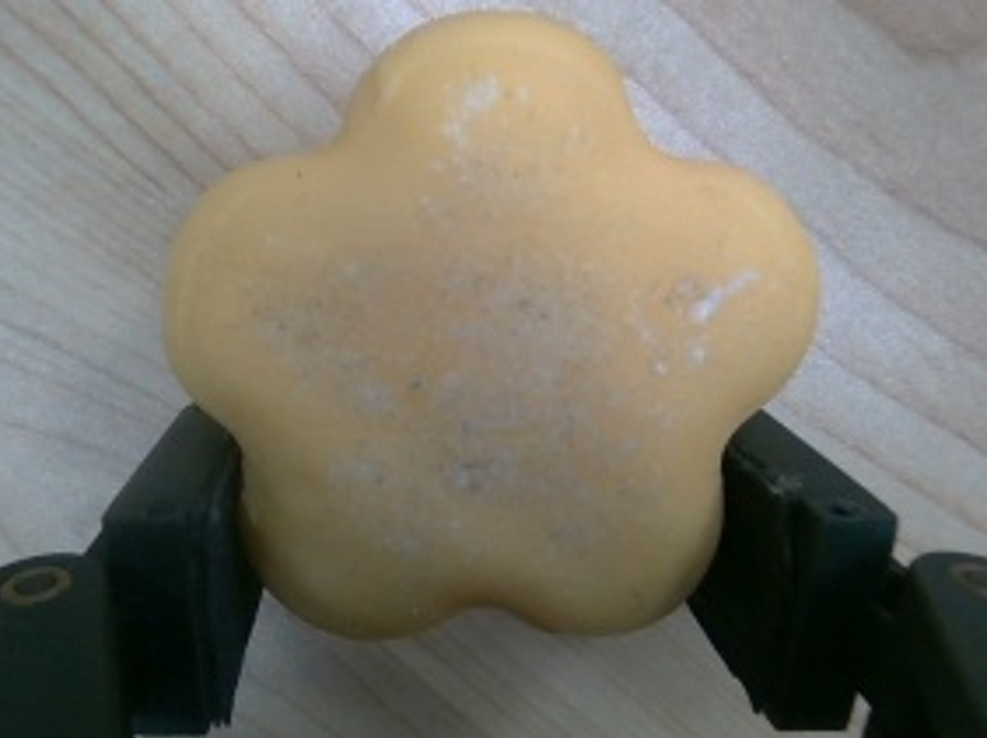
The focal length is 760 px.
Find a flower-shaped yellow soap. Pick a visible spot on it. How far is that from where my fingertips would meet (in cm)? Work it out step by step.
Where the fingertips would meet: pixel (482, 463), depth ≈ 11.2 cm
Flower-shaped yellow soap: pixel (491, 299), depth ≈ 6.6 cm
Forward = object depth - fingertip depth = 6.6 - 11.2 = -4.6 cm
Right of the fingertips ≈ -0.3 cm
Down from the fingertips ≈ -1.7 cm
Total distance = √(forward² + right² + down²) = √((-4.6)² + (-0.3)² + (-1.7)²) = 4.9 cm
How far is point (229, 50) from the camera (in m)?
0.092
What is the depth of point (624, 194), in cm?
6.5
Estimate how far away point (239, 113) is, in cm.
9.4
